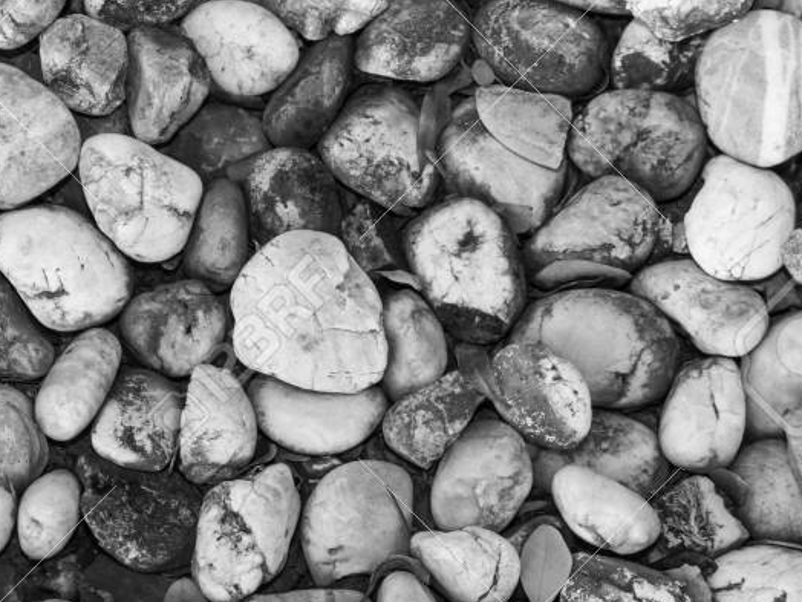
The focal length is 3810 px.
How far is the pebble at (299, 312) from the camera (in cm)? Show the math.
Edge pixels: (309, 230), (309, 391)
Physical size ≈ 5.1 cm
Size in pixels = 391 - 230 = 161 px
Distance = focal length · physical size / size in pixels = 3810 · 5.1 / 161 = 120.7 cm
